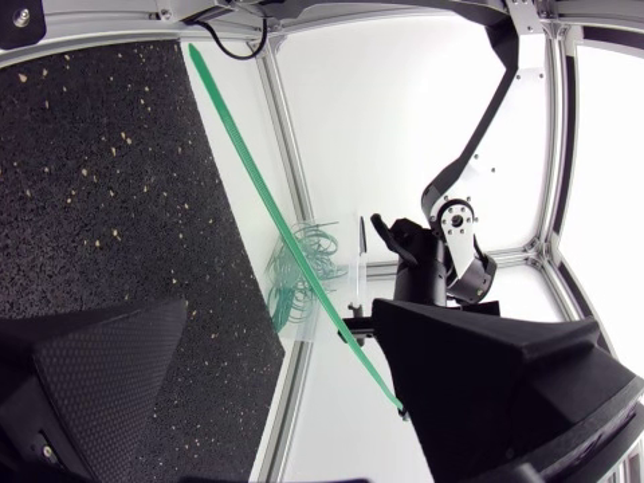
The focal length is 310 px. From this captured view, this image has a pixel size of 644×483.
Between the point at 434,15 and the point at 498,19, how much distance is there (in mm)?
416

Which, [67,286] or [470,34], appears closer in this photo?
[67,286]

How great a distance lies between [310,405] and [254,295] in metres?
0.335

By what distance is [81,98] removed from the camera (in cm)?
16.1

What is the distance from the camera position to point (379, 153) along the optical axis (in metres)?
0.744

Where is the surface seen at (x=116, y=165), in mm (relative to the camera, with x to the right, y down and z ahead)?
(-171, -63, 207)

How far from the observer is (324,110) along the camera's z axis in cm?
69.5

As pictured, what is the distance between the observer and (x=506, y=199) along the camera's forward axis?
768 mm

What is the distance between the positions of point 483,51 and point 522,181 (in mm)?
375

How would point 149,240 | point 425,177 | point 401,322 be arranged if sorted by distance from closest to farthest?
1. point 401,322
2. point 149,240
3. point 425,177

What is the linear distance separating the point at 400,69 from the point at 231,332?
0.650 meters

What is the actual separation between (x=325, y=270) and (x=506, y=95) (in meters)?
0.386

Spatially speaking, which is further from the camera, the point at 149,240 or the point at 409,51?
the point at 409,51

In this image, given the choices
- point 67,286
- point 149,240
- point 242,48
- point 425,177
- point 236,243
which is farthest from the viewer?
point 425,177

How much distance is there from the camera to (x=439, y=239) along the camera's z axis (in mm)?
323

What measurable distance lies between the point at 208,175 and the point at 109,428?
351 mm

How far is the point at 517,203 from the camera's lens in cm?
76.9

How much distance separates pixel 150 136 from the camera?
0.824 feet

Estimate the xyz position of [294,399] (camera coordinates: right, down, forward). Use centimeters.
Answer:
(-5.1, 34.4, 60.1)

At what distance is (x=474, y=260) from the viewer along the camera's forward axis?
327 millimetres

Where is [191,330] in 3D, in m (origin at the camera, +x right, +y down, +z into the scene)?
(-0.141, 0.100, 0.303)

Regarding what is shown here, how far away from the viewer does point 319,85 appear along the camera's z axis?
0.659 m

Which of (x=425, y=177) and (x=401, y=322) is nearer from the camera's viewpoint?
(x=401, y=322)
